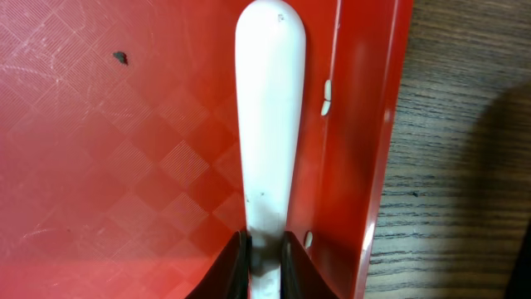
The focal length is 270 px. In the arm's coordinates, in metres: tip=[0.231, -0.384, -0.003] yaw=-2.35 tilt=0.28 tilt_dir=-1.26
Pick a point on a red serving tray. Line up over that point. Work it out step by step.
Red serving tray: pixel (122, 213)
Going straight down, the gripper lands at: (263, 245)
Offset right in the picture: about -0.047 m
Offset up in the picture: about 0.014 m
Picture right, in the arm's axes = (cos(yaw), sin(yaw)) = (cos(-2.35), sin(-2.35)) = (-0.703, -0.711)
Picture up, in the arm's axes = (-sin(yaw), cos(yaw)) = (0.711, -0.703)
Move = offset right * picture right + offset up * picture up = -0.047 * (-0.703, -0.711) + 0.014 * (0.711, -0.703) = (0.043, 0.024) m
Target = tip + move = (0.231, -0.384) + (0.043, 0.024) = (0.274, -0.360) m
Length of the move = sqrt(0.043^2 + 0.024^2) = 0.049 m
Lined up already (within 0.02 m)? 0.049 >= 0.02, so no
